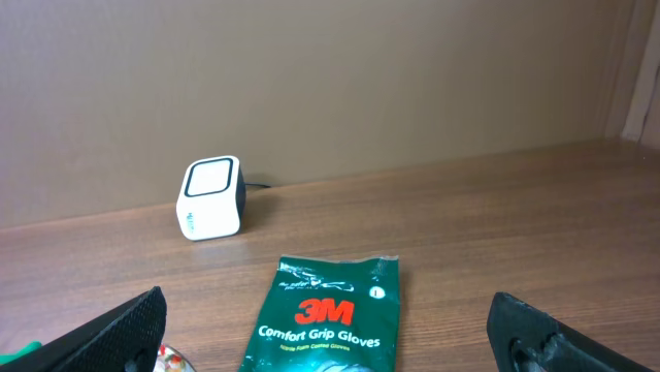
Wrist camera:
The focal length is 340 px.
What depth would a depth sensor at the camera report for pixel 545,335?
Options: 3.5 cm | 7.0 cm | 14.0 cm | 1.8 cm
7.0 cm
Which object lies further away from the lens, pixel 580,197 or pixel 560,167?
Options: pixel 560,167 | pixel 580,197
pixel 560,167
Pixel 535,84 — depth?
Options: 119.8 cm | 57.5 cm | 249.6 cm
57.5 cm
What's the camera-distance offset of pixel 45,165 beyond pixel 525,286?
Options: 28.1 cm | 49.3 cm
28.1 cm
